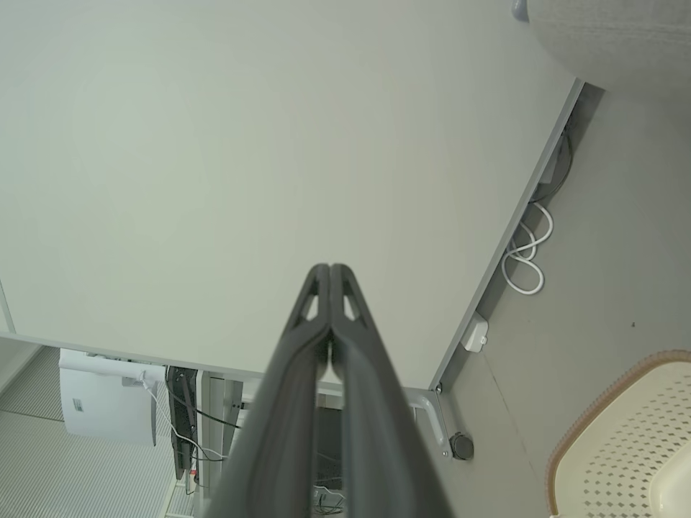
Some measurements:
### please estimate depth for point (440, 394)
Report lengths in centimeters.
About 113.2 centimeters

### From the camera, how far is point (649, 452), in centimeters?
About 42.8 centimeters

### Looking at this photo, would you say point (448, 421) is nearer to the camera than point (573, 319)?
Nope

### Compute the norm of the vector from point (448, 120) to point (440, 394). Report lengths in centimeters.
About 84.5 centimeters

